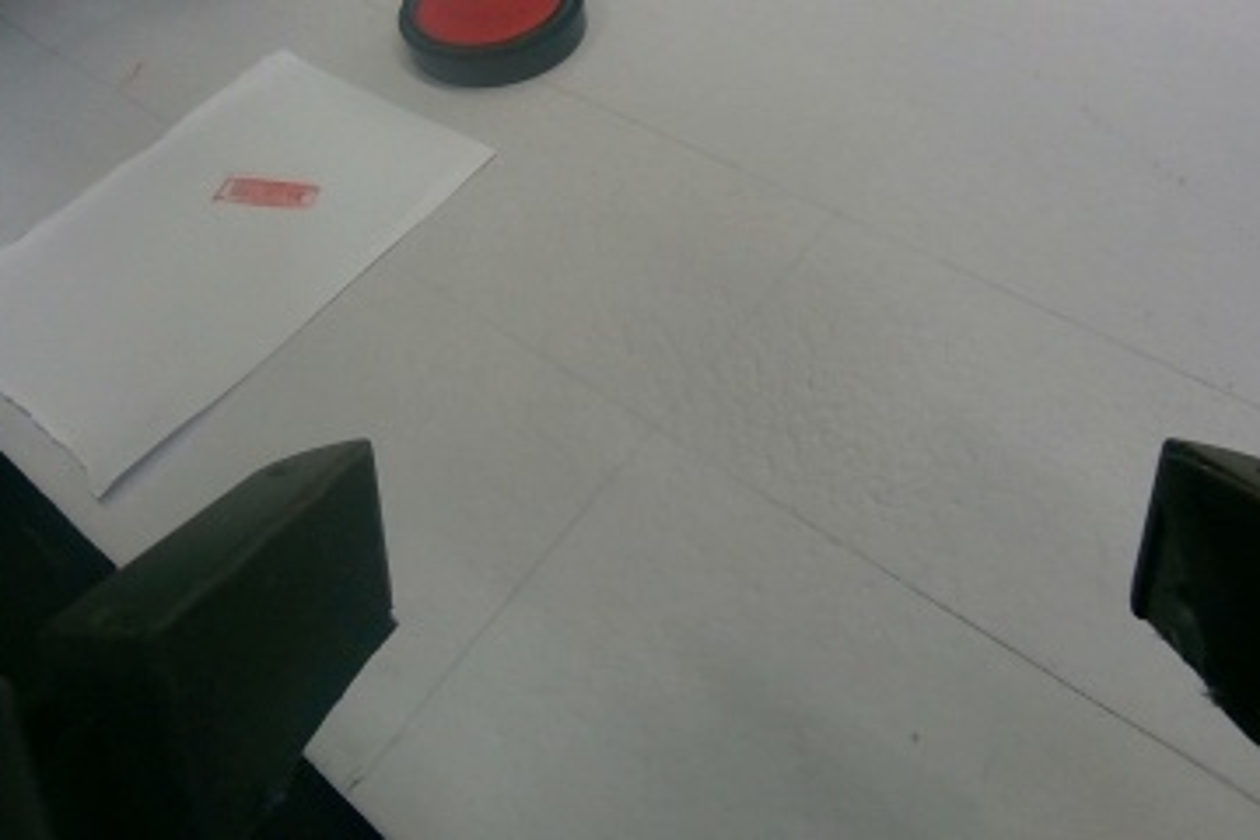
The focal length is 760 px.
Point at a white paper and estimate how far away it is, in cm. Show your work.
Location: (131, 309)
Edge pixels: (10, 402), (380, 102)
Apparent size = sqrt((380 - 10)**2 + (402 - 102)**2) = 476 px
Real size ~ 14.8 cm
Distance = focal length * real size / apparent size = 760 * 14.8 / 476 = 23.6 cm
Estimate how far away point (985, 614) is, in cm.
17.0
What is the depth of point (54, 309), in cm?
23.1
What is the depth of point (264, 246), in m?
0.240
